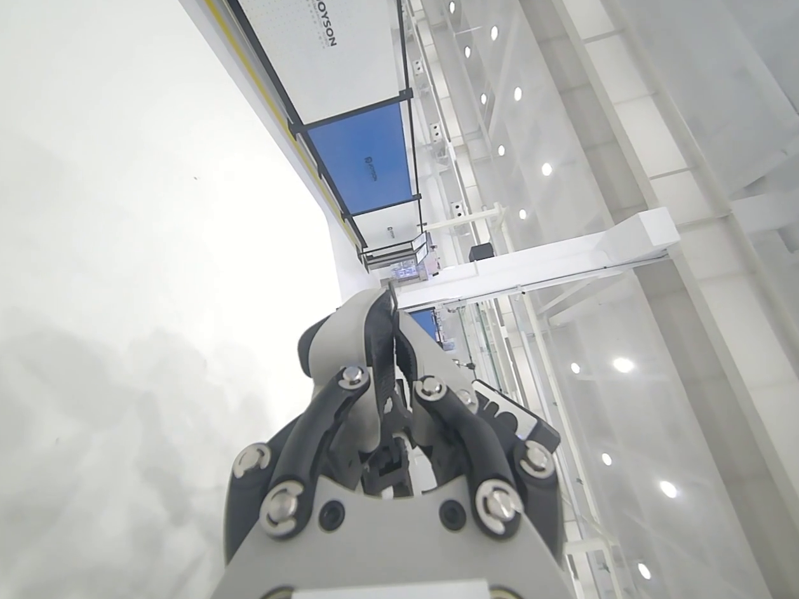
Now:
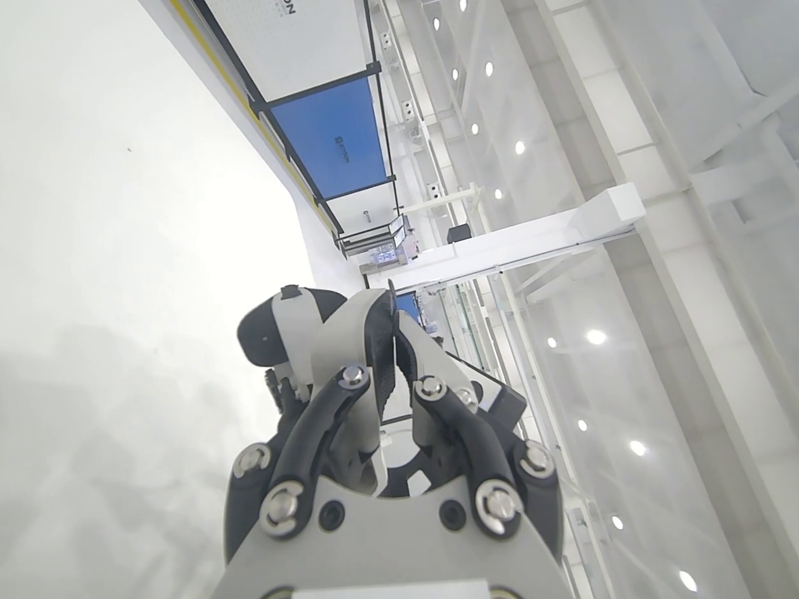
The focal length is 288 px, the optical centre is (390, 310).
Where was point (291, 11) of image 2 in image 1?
[333, 43]
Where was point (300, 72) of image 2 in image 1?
[336, 97]
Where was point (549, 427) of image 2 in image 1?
[570, 459]
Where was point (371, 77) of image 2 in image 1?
[403, 102]
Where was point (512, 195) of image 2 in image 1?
[538, 216]
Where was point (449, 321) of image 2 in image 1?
[468, 339]
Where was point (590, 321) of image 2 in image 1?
[618, 348]
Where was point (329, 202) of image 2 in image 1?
[356, 218]
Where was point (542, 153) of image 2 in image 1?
[569, 175]
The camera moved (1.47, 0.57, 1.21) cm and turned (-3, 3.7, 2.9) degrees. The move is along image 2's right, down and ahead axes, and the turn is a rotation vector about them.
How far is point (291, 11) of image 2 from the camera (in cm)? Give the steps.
Match in image 1: (333, 43)
Lens distortion: small
Corrected for the turn = (333, 43) rotated by (3, -3.7, -2.9) degrees = (295, 12)
Disparity in x = 295 − 291 = 4 px, too small to triangulate
Depth by eye ≈ 154.0 cm
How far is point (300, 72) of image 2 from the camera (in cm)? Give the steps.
Match in image 1: (336, 97)
Lens distortion: small
Corrected for the turn = (336, 97) rotated by (3, -3.7, -2.9) degrees = (302, 73)
Disparity in x = 302 − 300 = 2 px, too small to triangulate
Depth by eye ≈ 187.6 cm
